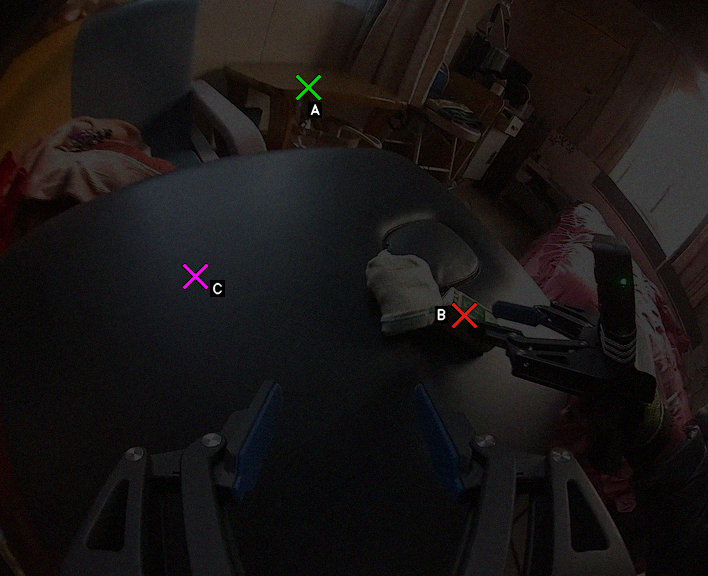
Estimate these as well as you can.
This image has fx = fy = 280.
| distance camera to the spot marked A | 63 cm |
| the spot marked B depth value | 26 cm |
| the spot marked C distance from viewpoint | 22 cm |
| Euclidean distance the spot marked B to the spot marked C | 26 cm |
